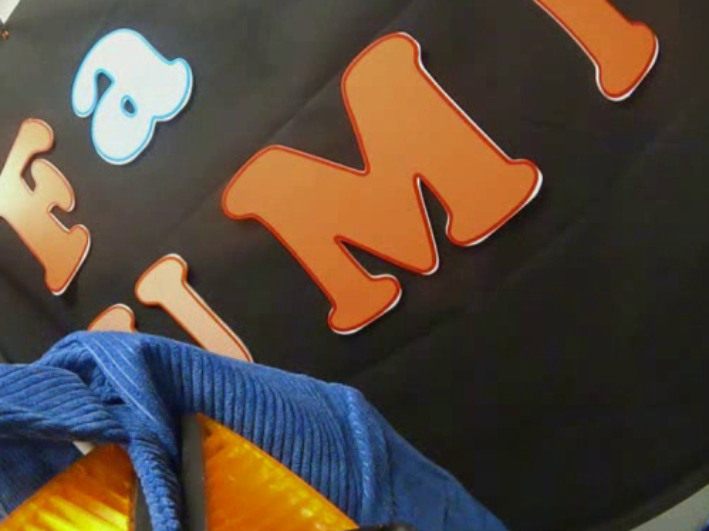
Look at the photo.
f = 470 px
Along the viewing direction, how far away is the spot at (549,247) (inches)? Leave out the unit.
25.6
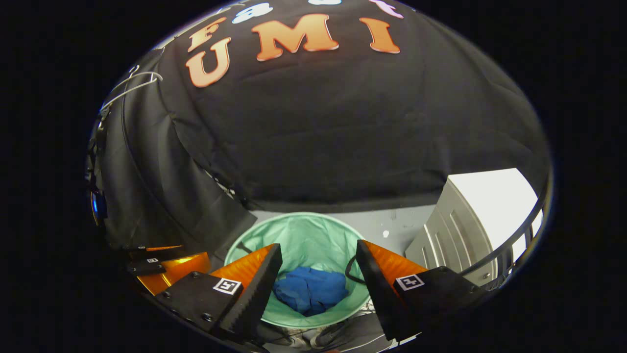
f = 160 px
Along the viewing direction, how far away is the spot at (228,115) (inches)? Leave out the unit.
27.0
